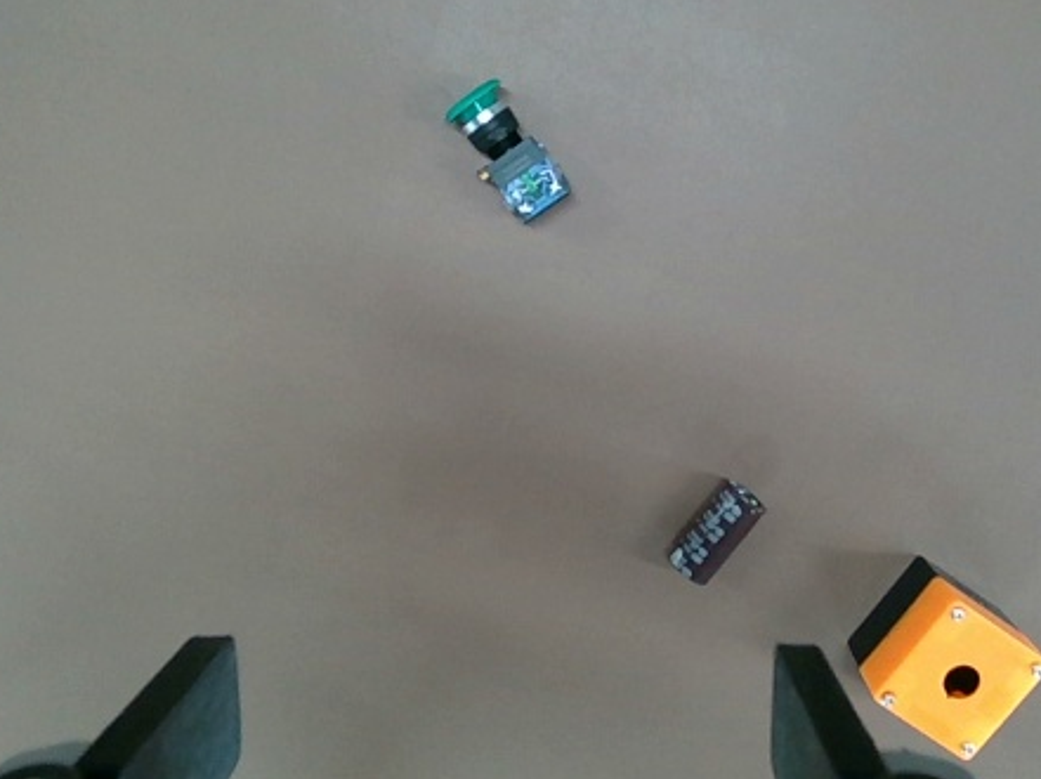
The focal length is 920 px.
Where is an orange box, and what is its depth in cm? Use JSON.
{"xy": [943, 659], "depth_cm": 52.9}
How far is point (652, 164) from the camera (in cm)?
54.1
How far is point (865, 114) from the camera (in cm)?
53.2
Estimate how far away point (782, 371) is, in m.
0.561
